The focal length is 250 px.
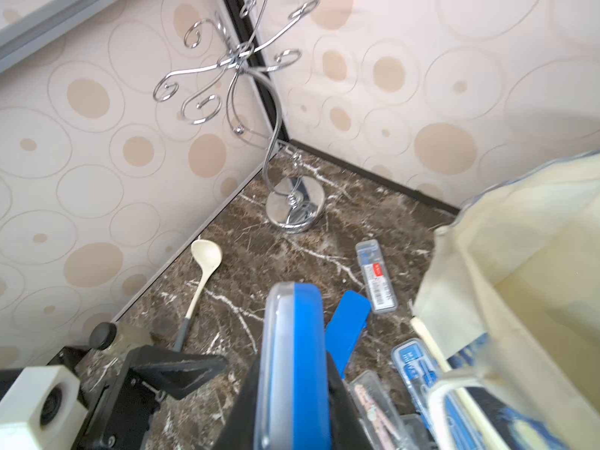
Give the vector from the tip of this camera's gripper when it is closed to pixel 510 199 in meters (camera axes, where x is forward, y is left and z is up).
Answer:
(0.090, -0.153, 0.067)

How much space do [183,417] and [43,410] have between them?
357mm

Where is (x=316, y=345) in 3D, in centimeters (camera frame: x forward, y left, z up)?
(8.8, -0.6, -3.9)

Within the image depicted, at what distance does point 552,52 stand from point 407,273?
325mm

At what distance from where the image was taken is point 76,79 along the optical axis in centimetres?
38.5

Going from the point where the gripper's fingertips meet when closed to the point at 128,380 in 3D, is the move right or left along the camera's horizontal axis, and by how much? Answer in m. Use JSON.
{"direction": "left", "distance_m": 0.143}

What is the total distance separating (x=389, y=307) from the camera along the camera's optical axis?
423mm

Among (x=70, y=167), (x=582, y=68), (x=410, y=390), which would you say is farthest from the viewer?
(x=70, y=167)

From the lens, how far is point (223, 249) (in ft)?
1.919

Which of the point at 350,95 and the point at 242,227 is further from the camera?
the point at 242,227

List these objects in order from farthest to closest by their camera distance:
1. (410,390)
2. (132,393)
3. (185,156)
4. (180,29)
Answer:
(185,156) > (180,29) > (410,390) > (132,393)

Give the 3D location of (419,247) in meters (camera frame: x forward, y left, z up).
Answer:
(0.481, -0.223, -0.039)

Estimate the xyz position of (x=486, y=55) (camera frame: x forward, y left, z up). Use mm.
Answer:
(325, -235, 201)

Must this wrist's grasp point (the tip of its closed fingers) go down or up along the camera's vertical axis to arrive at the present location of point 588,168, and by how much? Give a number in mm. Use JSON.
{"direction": "up", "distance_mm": 86}

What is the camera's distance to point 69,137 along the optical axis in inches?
16.09

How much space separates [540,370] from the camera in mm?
157

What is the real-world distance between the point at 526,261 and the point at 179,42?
0.633m

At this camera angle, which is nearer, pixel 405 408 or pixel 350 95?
pixel 405 408

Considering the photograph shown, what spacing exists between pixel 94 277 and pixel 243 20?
60.7 centimetres

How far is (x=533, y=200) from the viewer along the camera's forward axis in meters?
0.202

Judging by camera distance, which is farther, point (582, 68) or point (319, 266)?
point (319, 266)

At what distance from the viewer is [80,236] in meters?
0.481

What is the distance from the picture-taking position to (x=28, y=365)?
51.0 cm

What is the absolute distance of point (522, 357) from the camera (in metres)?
0.157

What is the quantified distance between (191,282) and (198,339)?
0.122 meters

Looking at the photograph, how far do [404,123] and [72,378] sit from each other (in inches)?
21.12

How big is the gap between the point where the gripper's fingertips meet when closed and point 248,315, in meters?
0.421
